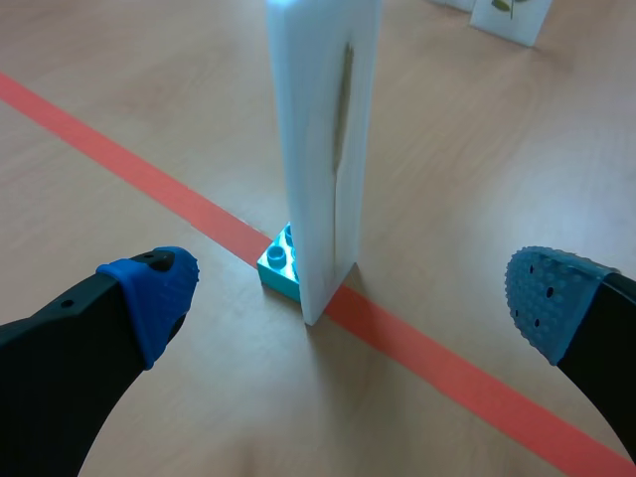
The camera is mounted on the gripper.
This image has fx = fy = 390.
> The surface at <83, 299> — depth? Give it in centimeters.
Approx. 8 centimeters.
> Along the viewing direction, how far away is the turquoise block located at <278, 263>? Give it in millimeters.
Approx. 183 millimeters.
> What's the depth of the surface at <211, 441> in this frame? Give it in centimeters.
Approx. 16 centimeters.
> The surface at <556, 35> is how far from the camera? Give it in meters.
Approx. 0.33 meters.
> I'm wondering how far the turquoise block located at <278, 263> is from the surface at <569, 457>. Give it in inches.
Approx. 6 inches.
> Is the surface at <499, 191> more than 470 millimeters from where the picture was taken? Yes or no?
No.
